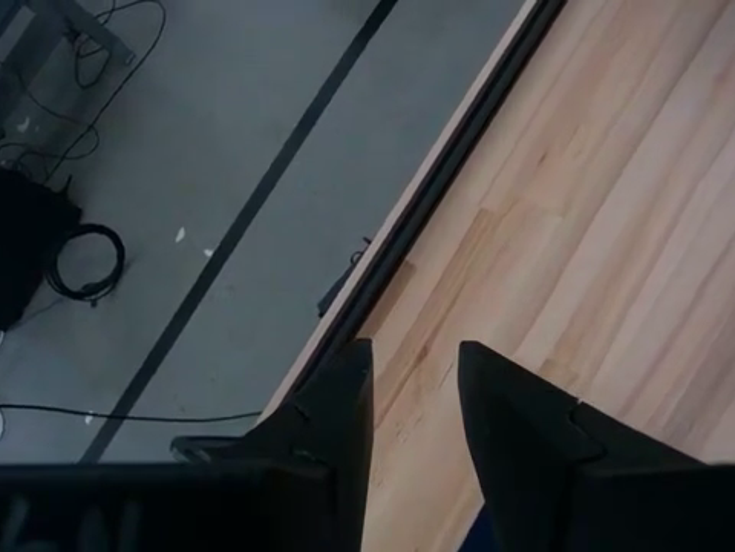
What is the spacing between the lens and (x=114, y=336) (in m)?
2.02

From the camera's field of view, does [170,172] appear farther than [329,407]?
Yes

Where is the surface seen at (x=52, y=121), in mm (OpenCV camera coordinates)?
(-1759, -860, 2768)

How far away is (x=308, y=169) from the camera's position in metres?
1.90

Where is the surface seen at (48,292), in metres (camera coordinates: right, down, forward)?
(-1.486, 0.075, 2.301)

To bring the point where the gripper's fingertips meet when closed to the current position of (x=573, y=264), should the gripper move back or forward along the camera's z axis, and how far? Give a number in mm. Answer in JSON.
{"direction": "forward", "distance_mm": 306}

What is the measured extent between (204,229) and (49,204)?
2.629 feet

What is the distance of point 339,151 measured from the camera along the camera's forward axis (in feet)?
6.12

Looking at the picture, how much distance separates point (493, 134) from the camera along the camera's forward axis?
489mm

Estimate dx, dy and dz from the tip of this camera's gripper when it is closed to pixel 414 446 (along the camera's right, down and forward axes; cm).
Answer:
(2.9, 12.6, 31.4)

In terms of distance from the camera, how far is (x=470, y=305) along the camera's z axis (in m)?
0.44

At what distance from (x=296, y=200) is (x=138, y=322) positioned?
81.3 cm

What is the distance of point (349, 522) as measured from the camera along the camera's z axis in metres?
0.07

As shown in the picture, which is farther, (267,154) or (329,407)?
(267,154)

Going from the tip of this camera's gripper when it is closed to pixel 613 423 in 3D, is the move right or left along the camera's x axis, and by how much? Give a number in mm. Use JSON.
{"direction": "right", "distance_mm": 23}

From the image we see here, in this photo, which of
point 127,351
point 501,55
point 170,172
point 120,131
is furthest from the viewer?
point 120,131

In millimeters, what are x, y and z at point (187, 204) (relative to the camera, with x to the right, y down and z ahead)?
(-761, -301, 2103)

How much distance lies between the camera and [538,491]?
68mm

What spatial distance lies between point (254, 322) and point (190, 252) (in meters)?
0.47

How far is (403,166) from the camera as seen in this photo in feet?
5.66

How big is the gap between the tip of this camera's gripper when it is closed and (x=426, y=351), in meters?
0.34

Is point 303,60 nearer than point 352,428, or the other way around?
point 352,428

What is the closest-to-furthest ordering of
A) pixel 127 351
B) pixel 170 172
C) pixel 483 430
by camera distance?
pixel 483 430 < pixel 127 351 < pixel 170 172

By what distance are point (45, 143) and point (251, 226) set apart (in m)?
1.65

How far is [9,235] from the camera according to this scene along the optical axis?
2.12 m

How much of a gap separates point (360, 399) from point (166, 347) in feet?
6.51
